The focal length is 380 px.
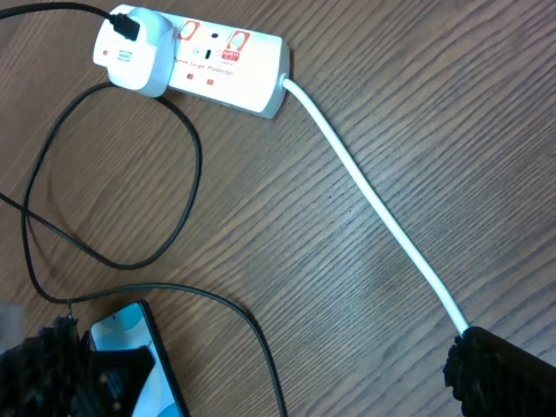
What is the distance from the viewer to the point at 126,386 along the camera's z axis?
0.290 m

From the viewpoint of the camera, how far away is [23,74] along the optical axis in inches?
17.68

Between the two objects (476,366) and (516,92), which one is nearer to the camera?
(476,366)

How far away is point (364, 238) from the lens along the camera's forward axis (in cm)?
29.2

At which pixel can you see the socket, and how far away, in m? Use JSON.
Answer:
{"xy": [225, 63], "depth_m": 0.316}

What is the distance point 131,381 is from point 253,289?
11.9 centimetres

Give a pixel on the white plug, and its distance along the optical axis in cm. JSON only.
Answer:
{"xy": [132, 58], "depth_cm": 31.4}

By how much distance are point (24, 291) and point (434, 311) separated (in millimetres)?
435

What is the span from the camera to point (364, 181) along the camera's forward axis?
29.1cm

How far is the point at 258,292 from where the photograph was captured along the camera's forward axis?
323mm

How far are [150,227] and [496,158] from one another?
303 mm

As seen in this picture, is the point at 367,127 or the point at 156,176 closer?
the point at 367,127

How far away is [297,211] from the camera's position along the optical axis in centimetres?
31.4

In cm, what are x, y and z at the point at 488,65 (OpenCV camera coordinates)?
(15.1, -10.3, 26.7)

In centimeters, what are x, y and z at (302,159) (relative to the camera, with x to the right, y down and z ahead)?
(2.1, -4.1, 31.4)

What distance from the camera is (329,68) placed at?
309mm

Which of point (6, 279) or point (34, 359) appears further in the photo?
point (6, 279)

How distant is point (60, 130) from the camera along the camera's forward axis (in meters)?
0.421

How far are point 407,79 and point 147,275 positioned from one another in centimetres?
29.1
